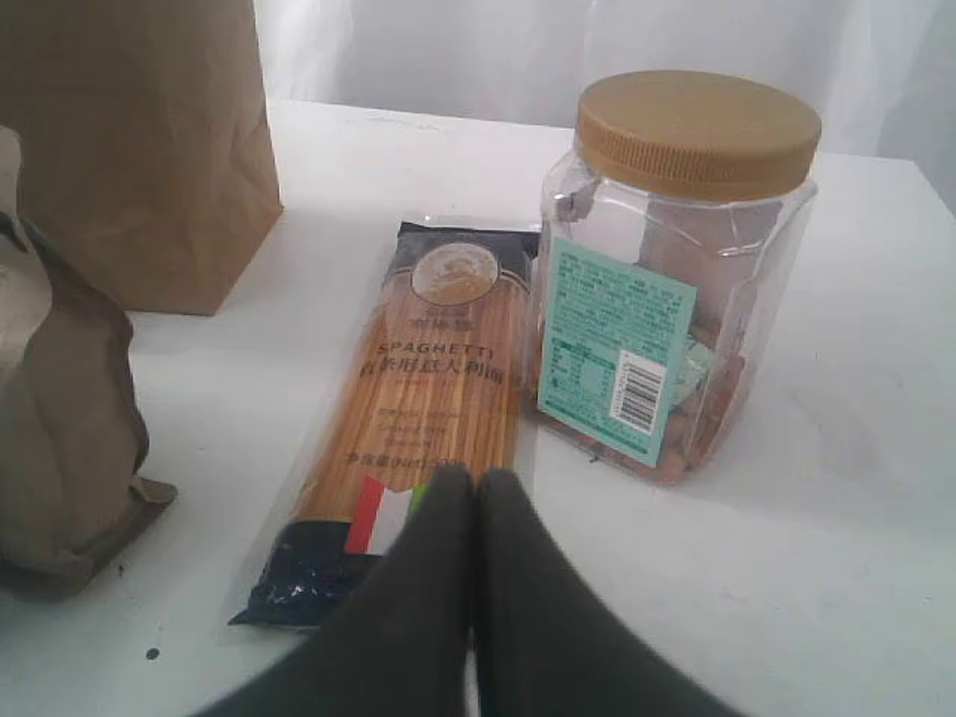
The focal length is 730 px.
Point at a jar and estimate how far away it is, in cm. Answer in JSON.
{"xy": [675, 205], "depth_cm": 27.2}
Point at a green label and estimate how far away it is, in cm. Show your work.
Pixel: (619, 317)
Edges: (544, 336), (678, 370)
Size in the image = sqrt((678 - 544)^2 + (370 - 336)^2) = 138 px
True size ≈ 6.4 cm
Distance = focal length * true size / size in the image = 730 * 6.4 / 138 = 33.9 cm
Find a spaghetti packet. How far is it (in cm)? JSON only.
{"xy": [429, 399], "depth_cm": 34.7}
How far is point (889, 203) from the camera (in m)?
0.607
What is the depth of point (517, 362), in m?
0.383
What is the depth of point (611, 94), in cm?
29.8
